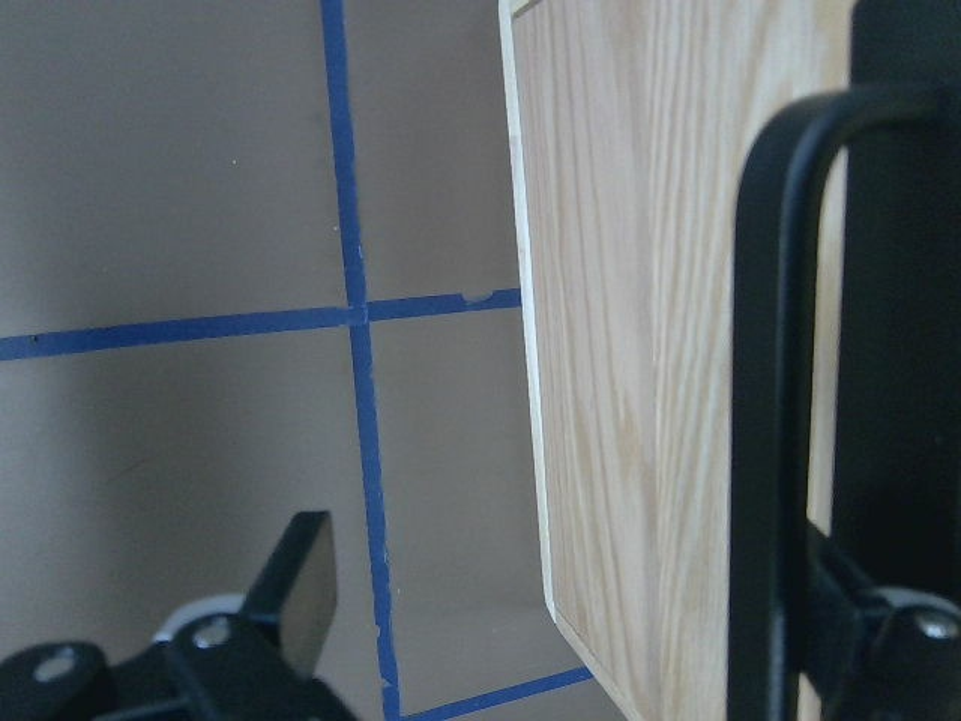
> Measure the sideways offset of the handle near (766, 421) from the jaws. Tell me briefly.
1.3 inches to the right, approximately.
